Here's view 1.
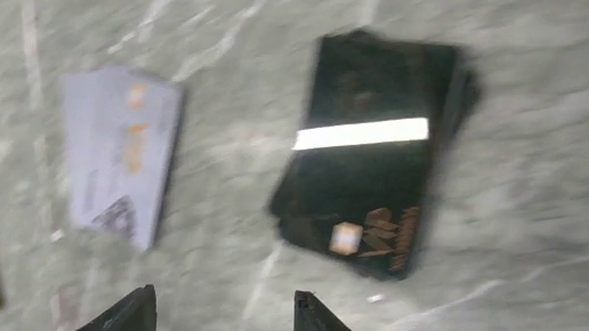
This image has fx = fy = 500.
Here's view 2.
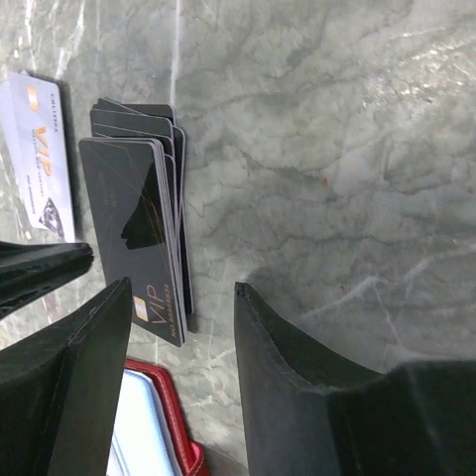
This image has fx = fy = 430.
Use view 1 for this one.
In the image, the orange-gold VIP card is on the left.
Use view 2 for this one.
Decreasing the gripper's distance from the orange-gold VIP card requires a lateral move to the left.
